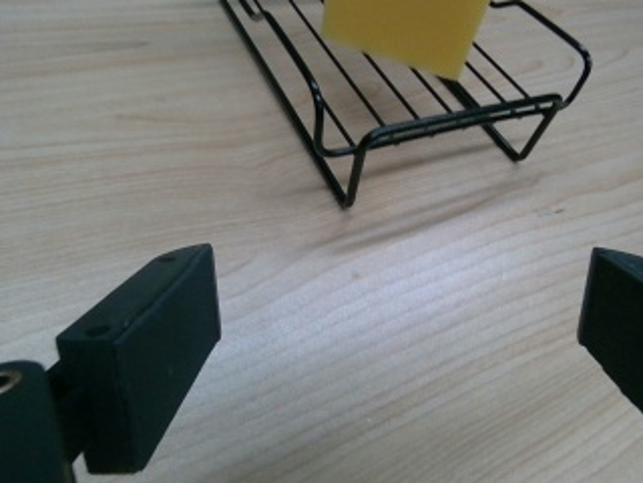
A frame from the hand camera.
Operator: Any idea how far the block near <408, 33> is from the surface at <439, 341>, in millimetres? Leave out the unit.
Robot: 134
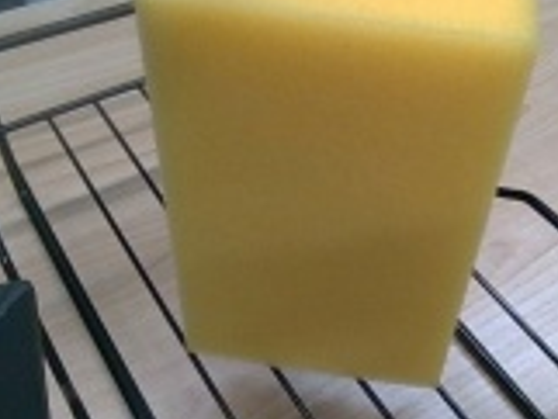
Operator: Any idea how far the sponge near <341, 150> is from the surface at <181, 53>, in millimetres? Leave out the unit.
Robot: 34
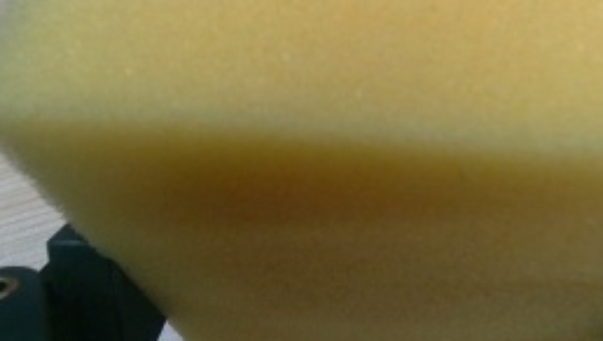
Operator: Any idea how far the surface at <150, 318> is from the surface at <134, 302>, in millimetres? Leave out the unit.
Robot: 7
